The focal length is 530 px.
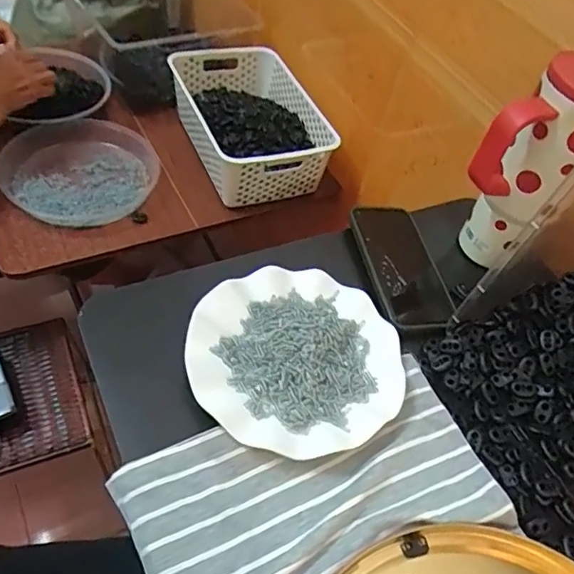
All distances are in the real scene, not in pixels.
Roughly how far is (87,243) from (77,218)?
0.043m

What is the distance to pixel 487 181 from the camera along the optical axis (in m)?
0.488

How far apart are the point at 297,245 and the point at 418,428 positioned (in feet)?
0.757

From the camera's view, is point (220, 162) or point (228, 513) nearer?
point (228, 513)

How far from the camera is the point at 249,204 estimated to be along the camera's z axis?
0.901 meters

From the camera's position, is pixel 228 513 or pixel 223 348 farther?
pixel 223 348

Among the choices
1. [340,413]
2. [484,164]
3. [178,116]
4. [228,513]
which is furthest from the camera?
[178,116]

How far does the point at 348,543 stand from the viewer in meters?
0.379

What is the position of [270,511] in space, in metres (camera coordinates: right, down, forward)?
(-0.012, 0.167, 0.389)

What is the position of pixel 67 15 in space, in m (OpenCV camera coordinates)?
(-0.550, -0.680, 1.342)

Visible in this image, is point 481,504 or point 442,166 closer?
point 481,504

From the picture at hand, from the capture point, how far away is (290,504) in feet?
1.293

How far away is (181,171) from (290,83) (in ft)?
0.885

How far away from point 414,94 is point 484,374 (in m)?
0.452

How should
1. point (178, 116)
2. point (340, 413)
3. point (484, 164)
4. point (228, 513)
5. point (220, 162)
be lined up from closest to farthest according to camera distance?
point (228, 513)
point (340, 413)
point (484, 164)
point (220, 162)
point (178, 116)

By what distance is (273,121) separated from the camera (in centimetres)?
92.3

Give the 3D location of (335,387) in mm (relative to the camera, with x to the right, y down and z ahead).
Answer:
(41, 85, 445)

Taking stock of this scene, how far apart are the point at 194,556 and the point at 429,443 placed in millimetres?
207

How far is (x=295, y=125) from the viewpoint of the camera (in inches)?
37.18

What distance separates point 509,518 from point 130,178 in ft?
2.450

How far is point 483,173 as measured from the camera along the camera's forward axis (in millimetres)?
482

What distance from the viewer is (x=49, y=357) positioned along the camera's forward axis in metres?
0.911

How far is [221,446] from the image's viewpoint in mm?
404
